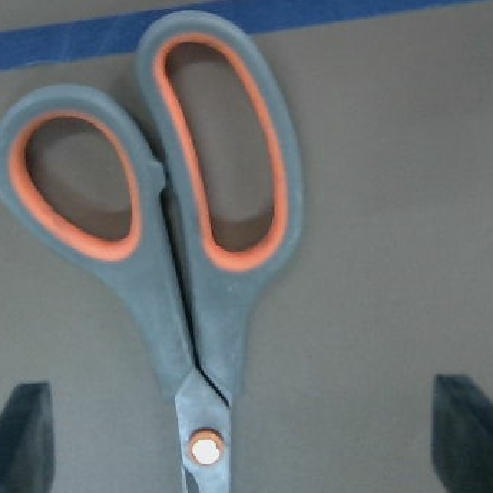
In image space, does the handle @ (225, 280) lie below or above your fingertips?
above
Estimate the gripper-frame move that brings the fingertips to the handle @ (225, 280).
left 2 mm / up 24 mm / forward 20 mm
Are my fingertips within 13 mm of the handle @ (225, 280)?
nope
